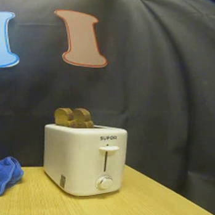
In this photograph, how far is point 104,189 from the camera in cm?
36.7

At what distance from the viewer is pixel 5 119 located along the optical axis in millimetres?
481

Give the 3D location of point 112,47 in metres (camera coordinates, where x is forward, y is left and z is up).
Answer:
(0.664, -0.058, 0.257)

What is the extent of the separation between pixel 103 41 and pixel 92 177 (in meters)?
0.53

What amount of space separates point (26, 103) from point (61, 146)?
0.21m

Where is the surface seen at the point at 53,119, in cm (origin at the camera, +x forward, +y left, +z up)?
(54.7, 16.8, -4.3)

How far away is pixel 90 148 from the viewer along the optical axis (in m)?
0.36

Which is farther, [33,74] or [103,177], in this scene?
[33,74]

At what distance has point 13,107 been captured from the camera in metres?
0.50

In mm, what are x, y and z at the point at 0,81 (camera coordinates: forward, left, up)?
(483, 301, 98)

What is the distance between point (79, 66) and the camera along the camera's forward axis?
596 millimetres

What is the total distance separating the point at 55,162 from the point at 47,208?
6.07 inches

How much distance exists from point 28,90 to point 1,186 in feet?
1.07

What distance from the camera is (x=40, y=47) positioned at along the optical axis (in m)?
0.55

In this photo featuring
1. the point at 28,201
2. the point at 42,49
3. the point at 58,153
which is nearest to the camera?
the point at 28,201

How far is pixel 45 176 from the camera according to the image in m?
0.45

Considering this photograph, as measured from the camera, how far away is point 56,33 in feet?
1.89

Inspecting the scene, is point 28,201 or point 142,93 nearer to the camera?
point 28,201

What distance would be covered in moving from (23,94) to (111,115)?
0.29 meters

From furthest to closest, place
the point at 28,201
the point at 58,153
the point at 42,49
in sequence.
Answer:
the point at 42,49 > the point at 58,153 > the point at 28,201

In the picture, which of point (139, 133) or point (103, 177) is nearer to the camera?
point (103, 177)

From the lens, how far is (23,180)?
15.68 inches

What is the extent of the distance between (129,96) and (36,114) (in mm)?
341
